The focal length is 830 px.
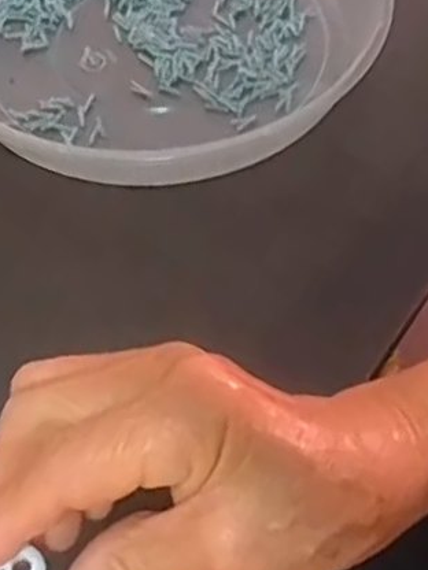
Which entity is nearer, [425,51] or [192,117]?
[192,117]

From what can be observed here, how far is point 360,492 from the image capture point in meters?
0.229

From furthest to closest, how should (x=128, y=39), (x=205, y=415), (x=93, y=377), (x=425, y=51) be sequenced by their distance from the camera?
(x=425, y=51) > (x=128, y=39) > (x=93, y=377) > (x=205, y=415)

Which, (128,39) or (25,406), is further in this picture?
(128,39)

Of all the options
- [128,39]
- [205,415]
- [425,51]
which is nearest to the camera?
[205,415]

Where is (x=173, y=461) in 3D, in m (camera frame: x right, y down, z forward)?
(-0.010, 0.045, 0.212)

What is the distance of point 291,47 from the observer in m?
0.431

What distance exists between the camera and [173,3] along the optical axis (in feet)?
1.498

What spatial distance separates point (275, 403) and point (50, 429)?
0.207 ft

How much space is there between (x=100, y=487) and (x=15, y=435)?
36 millimetres

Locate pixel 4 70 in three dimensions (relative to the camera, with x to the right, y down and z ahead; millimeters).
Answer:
(-110, -113, 429)

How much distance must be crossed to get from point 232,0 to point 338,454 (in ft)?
1.008

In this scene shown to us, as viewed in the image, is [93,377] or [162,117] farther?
[162,117]

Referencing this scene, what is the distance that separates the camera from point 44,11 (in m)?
0.453

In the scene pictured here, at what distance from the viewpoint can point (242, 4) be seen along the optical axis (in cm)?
45.4

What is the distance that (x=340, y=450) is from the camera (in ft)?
0.761

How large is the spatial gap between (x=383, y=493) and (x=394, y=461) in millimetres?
11

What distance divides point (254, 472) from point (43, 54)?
0.300 m

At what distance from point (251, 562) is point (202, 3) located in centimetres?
33.4

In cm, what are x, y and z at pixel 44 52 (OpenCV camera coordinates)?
(-9.1, -12.5, 43.9)

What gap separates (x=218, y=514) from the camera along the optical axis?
0.216 meters

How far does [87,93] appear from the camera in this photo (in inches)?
16.53

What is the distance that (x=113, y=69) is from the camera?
0.429 metres
